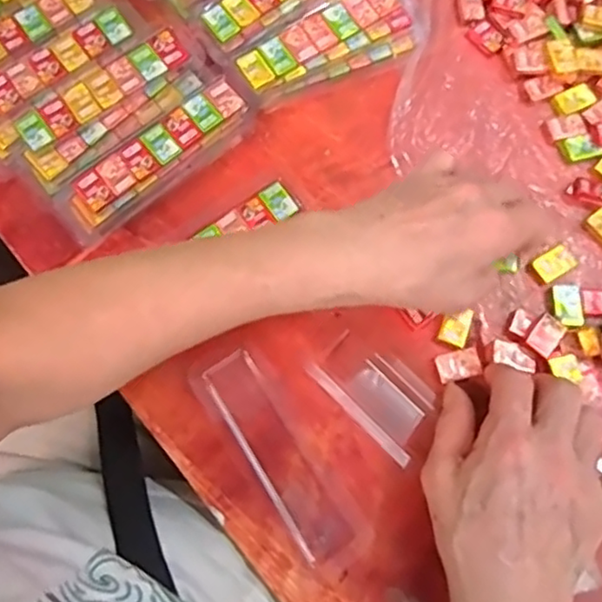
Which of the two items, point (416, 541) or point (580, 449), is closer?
point (580, 449)

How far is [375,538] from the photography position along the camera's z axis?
1.261 feet

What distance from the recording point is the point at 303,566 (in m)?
0.381

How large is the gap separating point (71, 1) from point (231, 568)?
1.237 ft

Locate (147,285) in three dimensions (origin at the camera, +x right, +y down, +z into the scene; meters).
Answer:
(-0.073, -0.008, 0.296)

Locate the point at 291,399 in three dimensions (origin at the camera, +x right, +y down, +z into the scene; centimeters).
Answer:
(-0.7, 5.8, 39.6)

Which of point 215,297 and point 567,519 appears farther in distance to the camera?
point 567,519

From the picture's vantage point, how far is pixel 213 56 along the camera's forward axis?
15.59 inches

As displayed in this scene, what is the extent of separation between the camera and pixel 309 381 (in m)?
0.400

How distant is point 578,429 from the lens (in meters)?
0.349

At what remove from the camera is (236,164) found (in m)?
0.417

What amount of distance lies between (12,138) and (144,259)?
167 mm

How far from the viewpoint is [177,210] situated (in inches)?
15.98

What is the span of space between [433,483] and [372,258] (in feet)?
0.418

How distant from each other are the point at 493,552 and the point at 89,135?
13.04 inches

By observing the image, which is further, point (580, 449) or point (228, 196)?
point (228, 196)

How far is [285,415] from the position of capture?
15.51 inches

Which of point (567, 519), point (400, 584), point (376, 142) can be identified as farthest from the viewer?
point (376, 142)

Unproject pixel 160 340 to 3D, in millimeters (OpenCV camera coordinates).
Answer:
(-68, 18, 304)

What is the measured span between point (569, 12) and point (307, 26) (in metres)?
0.197

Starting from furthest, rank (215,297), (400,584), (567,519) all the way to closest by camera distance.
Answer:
(400,584), (567,519), (215,297)

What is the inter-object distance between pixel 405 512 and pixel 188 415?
0.456 ft

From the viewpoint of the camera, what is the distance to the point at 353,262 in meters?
0.313
